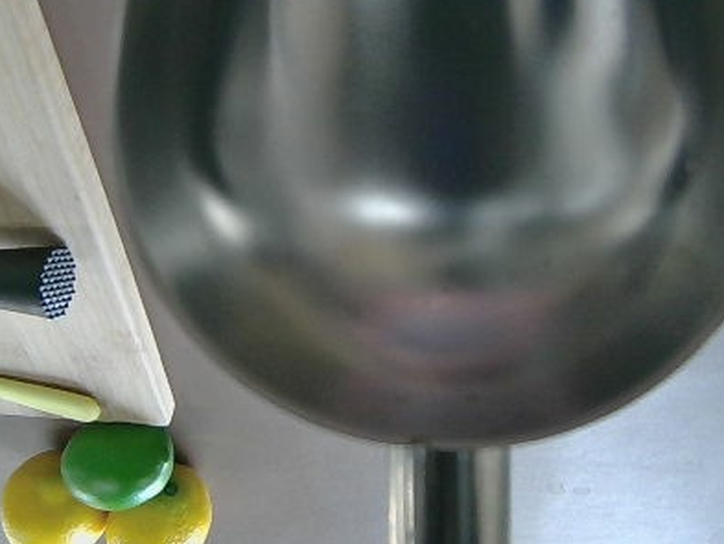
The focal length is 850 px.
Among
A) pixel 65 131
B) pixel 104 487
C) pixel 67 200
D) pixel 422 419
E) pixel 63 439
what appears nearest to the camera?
pixel 422 419

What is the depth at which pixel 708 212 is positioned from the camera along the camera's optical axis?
0.165 m

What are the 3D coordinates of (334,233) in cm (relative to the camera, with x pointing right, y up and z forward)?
(-0.4, 0.6, 12.8)

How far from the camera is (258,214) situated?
0.131m

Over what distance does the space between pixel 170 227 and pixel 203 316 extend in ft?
0.050

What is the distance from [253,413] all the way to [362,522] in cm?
15.0

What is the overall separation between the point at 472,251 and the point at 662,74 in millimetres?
47

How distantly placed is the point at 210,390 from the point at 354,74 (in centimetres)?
38.7

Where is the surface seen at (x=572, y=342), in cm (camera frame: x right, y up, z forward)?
(3.3, -1.1, 13.4)

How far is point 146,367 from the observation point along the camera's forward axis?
454mm

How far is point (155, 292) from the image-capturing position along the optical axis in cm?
42.7

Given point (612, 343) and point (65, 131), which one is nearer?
point (612, 343)

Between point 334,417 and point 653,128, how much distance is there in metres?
0.070

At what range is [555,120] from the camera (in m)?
0.131

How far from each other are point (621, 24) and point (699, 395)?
353 mm

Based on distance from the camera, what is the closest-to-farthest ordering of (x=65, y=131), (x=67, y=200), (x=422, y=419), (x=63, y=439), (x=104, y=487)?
1. (x=422, y=419)
2. (x=65, y=131)
3. (x=67, y=200)
4. (x=104, y=487)
5. (x=63, y=439)

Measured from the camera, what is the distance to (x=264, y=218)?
13.0 centimetres

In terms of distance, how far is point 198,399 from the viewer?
1.646 feet

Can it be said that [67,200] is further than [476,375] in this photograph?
Yes

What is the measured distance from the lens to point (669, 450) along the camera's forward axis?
495 millimetres

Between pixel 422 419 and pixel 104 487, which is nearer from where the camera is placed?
pixel 422 419

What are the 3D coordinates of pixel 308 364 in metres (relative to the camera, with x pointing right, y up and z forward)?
(-0.008, -0.014, 0.129)

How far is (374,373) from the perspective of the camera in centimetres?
12.7
